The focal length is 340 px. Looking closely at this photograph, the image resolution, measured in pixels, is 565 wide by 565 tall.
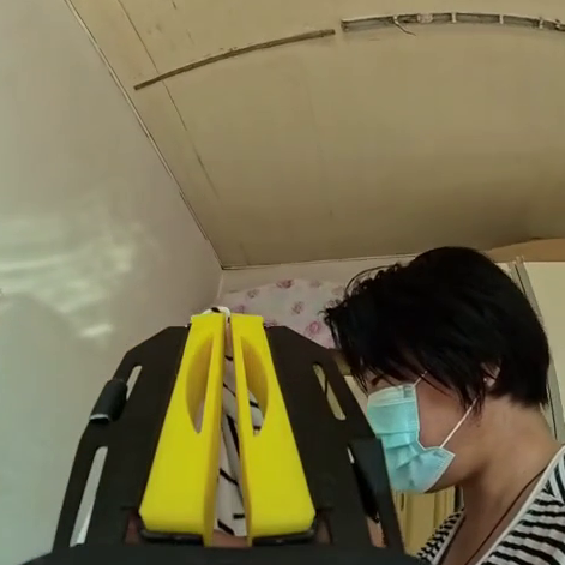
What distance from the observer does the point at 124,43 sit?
2049 mm

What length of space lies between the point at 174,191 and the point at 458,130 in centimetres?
265.5

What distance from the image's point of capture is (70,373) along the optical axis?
190.4 cm

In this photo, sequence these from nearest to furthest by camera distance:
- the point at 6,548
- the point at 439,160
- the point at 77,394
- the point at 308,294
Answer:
the point at 6,548 < the point at 77,394 < the point at 439,160 < the point at 308,294

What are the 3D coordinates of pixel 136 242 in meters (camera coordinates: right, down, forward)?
(-1.242, -0.364, 2.732)

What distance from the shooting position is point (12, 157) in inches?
57.99

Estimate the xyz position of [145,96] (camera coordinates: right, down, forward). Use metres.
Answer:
(-1.053, -1.564, 2.431)

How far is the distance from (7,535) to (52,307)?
146.4 centimetres

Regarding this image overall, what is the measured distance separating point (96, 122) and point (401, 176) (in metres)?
2.456

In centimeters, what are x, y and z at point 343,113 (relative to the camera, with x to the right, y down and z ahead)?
(48.3, -126.0, 239.2)

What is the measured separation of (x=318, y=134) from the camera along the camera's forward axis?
2.573m

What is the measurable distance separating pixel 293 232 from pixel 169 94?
5.716 feet

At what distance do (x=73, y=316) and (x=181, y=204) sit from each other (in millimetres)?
1822

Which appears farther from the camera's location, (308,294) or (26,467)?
(308,294)

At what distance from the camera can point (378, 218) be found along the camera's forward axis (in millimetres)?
3147

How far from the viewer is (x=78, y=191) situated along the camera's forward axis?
2.043m

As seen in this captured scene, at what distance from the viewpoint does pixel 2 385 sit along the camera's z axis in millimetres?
1375

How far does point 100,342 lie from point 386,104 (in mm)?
2721

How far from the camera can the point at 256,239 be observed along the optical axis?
3.611m

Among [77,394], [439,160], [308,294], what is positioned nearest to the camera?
[77,394]

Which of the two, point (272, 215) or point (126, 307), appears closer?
point (126, 307)

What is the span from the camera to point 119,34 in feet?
6.510
